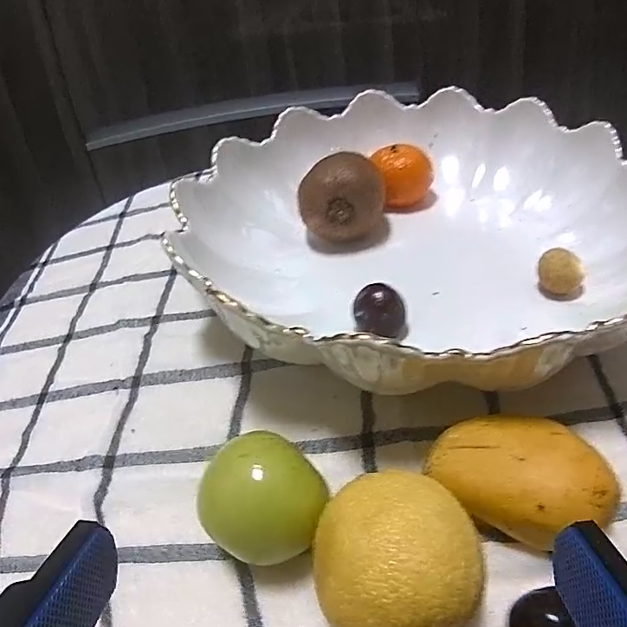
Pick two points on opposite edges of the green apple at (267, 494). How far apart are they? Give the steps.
Physical size ≈ 4.3 cm
Edges: (218, 544), (305, 457)
Size in pixels = √((305 - 218)² + (544 - 457)²) = 123 px
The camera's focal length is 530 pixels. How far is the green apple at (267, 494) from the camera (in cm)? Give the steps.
Depth = focal length × physical size / size in pixels = 530 × 4.3 / 123 = 18.5 cm
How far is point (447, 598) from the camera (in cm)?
13.8
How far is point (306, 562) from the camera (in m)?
0.19
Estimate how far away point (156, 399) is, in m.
0.26
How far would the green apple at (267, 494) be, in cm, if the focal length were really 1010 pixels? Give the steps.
Depth = focal length × physical size / size in pixels = 1010 × 4.3 / 123 = 35.3 cm
